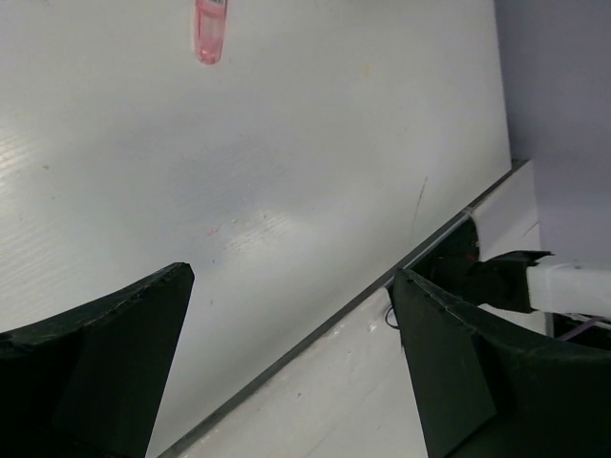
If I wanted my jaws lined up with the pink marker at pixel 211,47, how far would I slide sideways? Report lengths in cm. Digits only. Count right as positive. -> -7.6
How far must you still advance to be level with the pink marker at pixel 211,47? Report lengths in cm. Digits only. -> 23.9
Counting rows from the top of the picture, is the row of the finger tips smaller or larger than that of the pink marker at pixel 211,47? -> larger
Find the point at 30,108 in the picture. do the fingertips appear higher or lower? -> lower
